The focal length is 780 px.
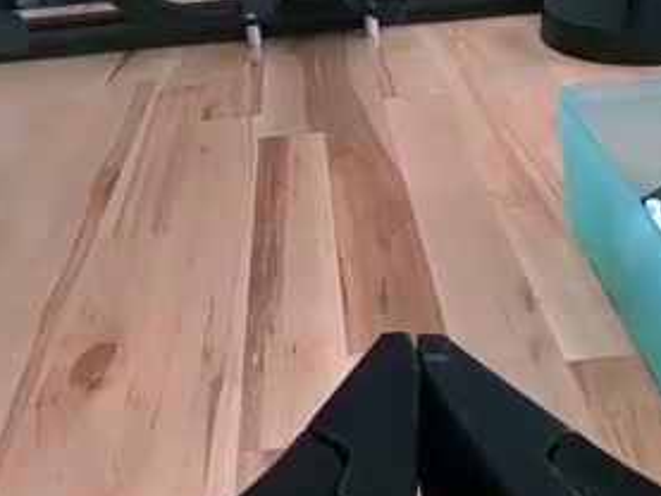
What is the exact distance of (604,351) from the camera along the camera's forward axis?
0.316m

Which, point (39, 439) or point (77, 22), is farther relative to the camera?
point (77, 22)

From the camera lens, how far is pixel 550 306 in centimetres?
34.6

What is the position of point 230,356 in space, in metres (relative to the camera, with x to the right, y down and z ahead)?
(-0.043, 0.046, 0.335)

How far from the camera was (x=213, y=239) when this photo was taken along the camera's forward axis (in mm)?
421

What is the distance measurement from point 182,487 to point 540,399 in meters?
0.137

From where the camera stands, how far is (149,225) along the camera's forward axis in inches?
17.34

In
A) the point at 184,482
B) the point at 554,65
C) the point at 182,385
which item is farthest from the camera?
the point at 554,65

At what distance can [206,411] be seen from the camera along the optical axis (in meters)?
0.309

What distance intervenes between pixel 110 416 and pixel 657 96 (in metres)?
0.301

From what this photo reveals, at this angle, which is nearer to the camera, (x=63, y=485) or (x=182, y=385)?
(x=63, y=485)

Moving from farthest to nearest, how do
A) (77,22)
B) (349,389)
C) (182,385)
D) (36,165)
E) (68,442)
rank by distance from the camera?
(77,22)
(36,165)
(182,385)
(68,442)
(349,389)

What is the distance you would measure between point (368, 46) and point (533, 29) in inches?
5.78

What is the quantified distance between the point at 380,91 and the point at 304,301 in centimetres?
26.5

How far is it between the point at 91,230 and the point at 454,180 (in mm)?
209

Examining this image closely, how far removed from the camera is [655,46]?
577mm

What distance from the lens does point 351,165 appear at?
0.480m

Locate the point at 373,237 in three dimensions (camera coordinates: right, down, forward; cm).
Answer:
(2.3, -0.6, 40.9)

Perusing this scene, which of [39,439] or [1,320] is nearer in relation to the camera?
[39,439]

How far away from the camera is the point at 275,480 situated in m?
0.065

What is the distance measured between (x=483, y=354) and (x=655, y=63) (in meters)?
0.369

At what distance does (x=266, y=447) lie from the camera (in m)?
0.290

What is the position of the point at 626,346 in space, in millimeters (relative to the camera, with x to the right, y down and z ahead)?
(121, 40, 317)
